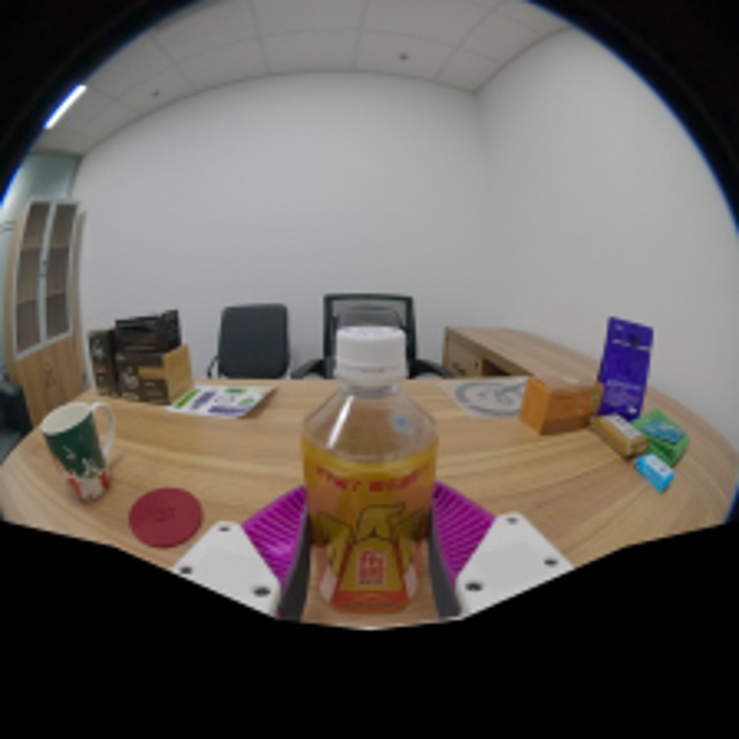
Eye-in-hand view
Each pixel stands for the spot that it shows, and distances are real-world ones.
The spot at pixel (496, 291) and the spot at pixel (519, 493): distance?
162.4 centimeters.

Which of the two, the spot at pixel (136, 311) or the spot at pixel (130, 423), is further from the camera?
The spot at pixel (136, 311).

Less than 43 centimeters between the lens and the spot at pixel (519, 493)? Return a boolean.
True

Which is nearer to us in this shot, the spot at pixel (496, 291) or the spot at pixel (239, 470)?
The spot at pixel (239, 470).

From this vantage point, how far off is the spot at pixel (136, 298)?
137.3 centimeters.

At what distance from the camera does the spot at pixel (499, 513) appear?
24.0 centimeters.

